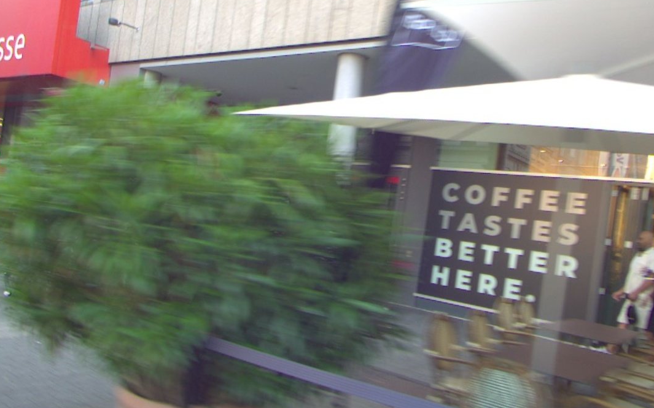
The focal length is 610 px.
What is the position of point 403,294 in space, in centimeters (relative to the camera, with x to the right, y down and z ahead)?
(34, 39, 269)

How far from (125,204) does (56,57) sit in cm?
1098

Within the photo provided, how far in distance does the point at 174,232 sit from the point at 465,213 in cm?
928

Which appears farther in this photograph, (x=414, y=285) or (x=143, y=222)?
(x=414, y=285)

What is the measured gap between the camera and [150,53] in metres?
11.8

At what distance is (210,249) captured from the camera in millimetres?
2231

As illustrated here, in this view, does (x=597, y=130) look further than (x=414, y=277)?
No

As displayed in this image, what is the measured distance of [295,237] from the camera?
240cm

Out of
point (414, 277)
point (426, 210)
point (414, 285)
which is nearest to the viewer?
point (414, 285)

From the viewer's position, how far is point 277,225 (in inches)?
94.3

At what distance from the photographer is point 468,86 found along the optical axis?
2.90 m

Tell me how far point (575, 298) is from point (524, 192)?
1874mm

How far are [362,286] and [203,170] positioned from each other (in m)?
0.83

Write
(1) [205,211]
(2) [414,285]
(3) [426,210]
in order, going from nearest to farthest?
1. (1) [205,211]
2. (2) [414,285]
3. (3) [426,210]

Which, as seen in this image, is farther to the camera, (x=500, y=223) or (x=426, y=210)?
(x=426, y=210)

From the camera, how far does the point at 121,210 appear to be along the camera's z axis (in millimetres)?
2081

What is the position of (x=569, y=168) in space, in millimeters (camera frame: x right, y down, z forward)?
(1199, -168, 3024)

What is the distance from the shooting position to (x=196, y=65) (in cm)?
1110

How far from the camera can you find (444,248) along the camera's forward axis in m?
11.2

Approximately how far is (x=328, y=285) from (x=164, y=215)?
104 centimetres

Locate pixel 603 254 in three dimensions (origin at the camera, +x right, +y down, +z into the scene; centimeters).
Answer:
(426, 76, 937)

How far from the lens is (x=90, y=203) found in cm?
209

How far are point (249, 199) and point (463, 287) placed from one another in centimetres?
908
